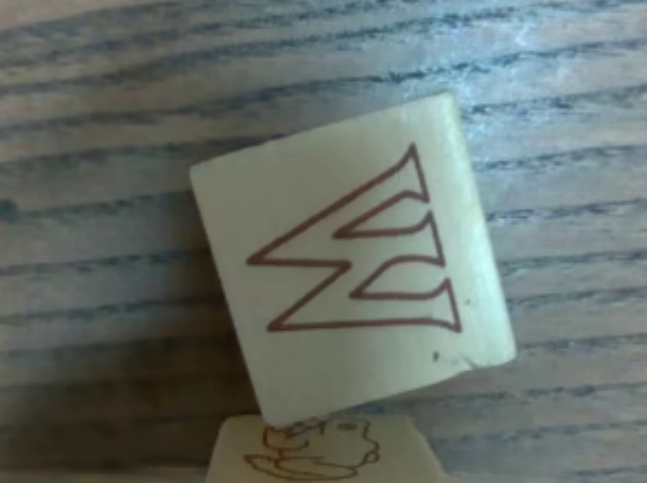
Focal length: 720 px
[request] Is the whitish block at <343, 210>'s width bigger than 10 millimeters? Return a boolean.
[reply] true
